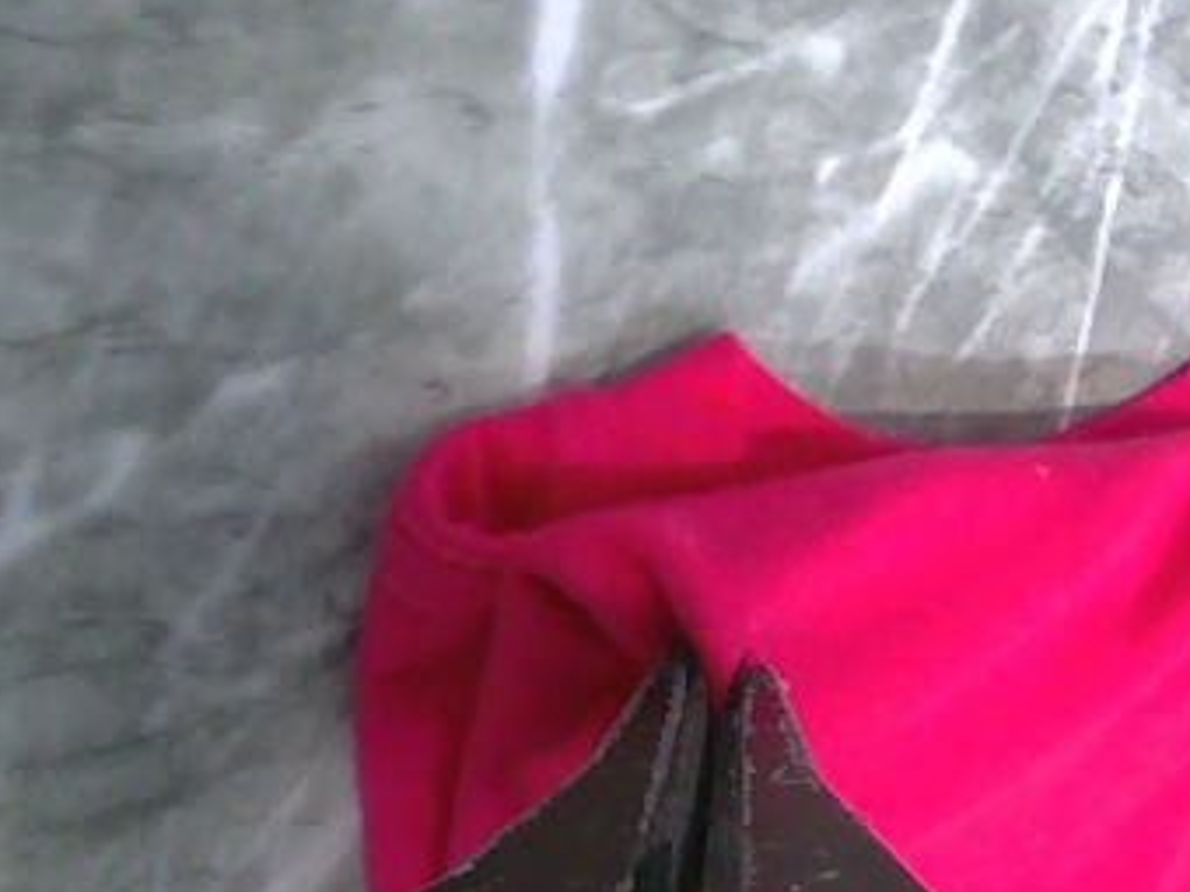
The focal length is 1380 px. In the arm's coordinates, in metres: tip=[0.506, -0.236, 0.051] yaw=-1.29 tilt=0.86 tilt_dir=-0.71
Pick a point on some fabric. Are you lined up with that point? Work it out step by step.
Fabric: pixel (1100, 666)
Spot straight below the gripper: (549, 584)
Offset right in the picture ≈ 0.084 m
Offset up in the picture ≈ -0.034 m
Picture right, in the arm's axes = (cos(yaw), sin(yaw)) = (cos(-1.29), sin(-1.29)) = (0.277, -0.961)
Picture up, in the arm's axes = (-sin(yaw), cos(yaw)) = (0.961, 0.277)
Move = offset right · picture right + offset up · picture up = 0.084 · (0.277, -0.961) + (-0.034) · (0.961, 0.277) = (-0.009, -0.090) m
Goal = tip + move = (0.506, -0.236) + (-0.009, -0.090) = (0.497, -0.326) m
Length of the move = √((-0.009)² + (-0.090)²) = 0.090 m
Lined up (within 0.02 m)? 0.090 ≥ 0.02, so no
